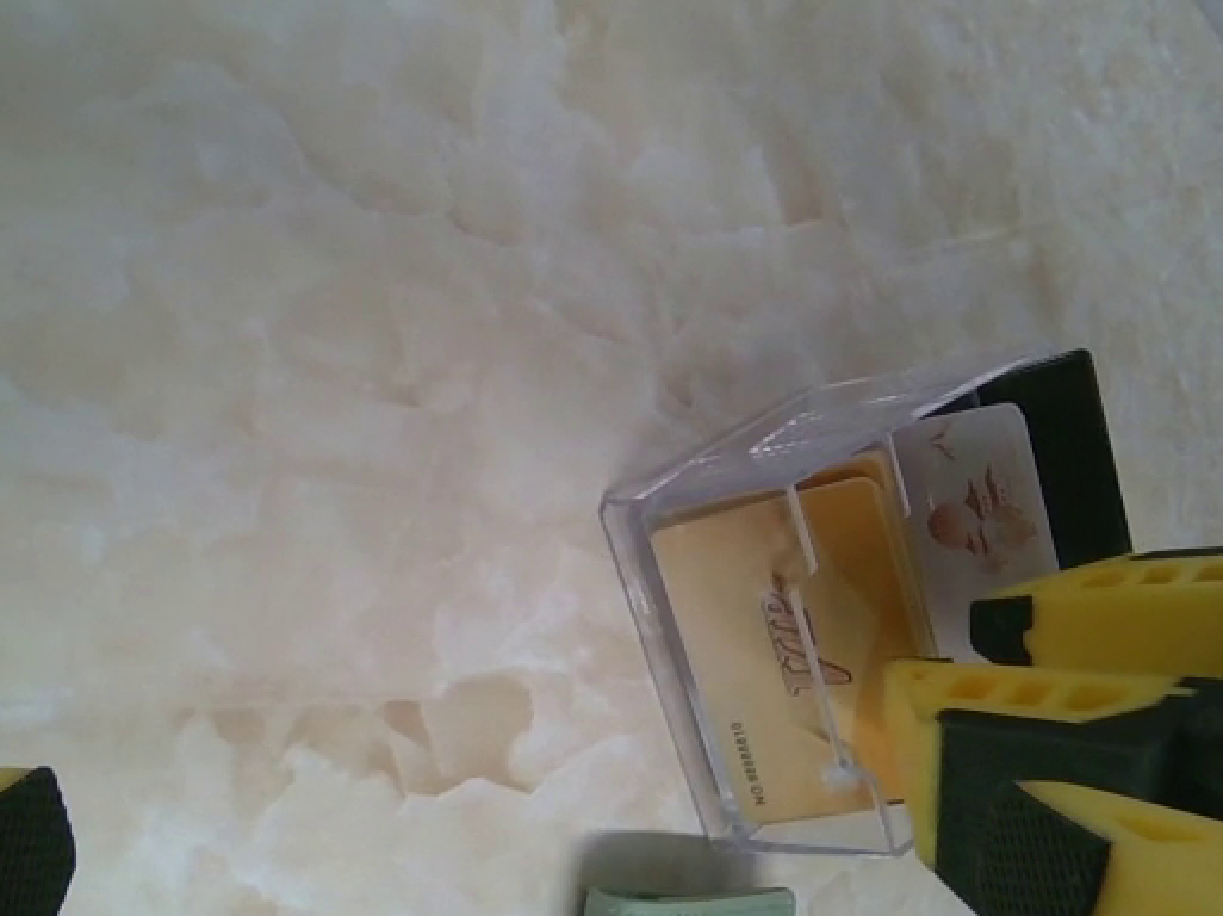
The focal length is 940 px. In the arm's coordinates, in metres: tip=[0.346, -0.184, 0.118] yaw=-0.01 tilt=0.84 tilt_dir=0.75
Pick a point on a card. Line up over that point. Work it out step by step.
Card: at (976, 525)
Going straight down, the gripper lands at: (175, 698)
Gap right in the picture ~ 0.181 m
Gap up in the picture ~ 0.035 m
Picture right, in the arm's axes = (cos(yaw), sin(yaw)) = (cos(-0.01), sin(-0.01)) = (1.000, -0.010)
Picture up, in the arm's axes = (-sin(yaw), cos(yaw)) = (0.010, 1.000)
Move = gap right * picture right + gap up * picture up = 0.181 * (1.000, -0.010) + 0.035 * (0.010, 1.000) = (0.181, 0.033) m
New position = tip + move = (0.346, -0.184) + (0.181, 0.033) = (0.527, -0.151) m
Distance to move = sqrt(0.181**2 + 0.033**2) = 0.184 m
Already lined up (within 0.02 m)? 0.184 >= 0.02, so no
